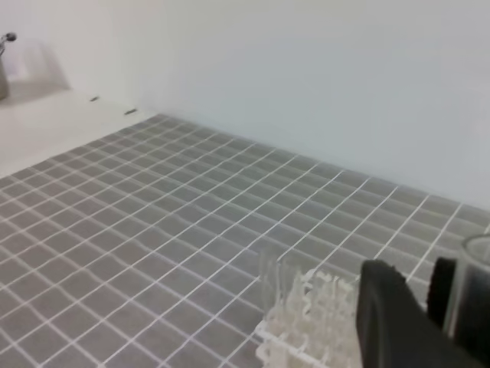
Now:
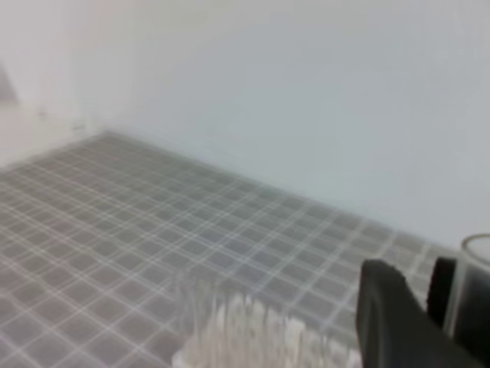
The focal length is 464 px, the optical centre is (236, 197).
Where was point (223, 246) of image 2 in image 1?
[284, 222]
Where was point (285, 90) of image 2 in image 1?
[342, 65]
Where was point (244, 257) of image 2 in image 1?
[306, 231]
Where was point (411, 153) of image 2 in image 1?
[476, 125]
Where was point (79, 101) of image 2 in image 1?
[131, 86]
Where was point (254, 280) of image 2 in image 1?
[319, 254]
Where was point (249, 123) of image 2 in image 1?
[303, 101]
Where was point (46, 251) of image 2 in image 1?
[116, 228]
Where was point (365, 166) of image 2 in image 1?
[427, 140]
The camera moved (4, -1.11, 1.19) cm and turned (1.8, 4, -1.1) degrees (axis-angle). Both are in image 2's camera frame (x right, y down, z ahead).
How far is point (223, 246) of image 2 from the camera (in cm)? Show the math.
Same point in image 1: (284, 222)
Lens distortion: small
Corrected for the turn = (284, 222) rotated by (-1.8, -4, 1.1) degrees = (251, 237)
Disparity in x = 251 - 223 = 28 px
Pixels from centre = 251 - 236 = 15 px
Depth = (focal length * move right - pixels from centre * move ahead) / disparity = (464 * 4 - 15 * 1.19) / 28 = (1856 - 17.85) / 28 = 1838.15 / 28 = 65.6 cm
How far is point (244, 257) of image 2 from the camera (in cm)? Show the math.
Same point in image 1: (306, 231)
Lens distortion: small
Corrected for the turn = (306, 231) rotated by (-1.8, -4, 1.1) degrees = (273, 246)
Disparity in x = 273 - 244 = 29 px
Pixels from centre = 273 - 236 = 37 px
Depth = (focal length * move right - pixels from centre * move ahead) / disparity = (464 * 4 - 37 * 1.19) / 29 = (1856 - 44.03) / 29 = 1811.97 / 29 = 62.5 cm
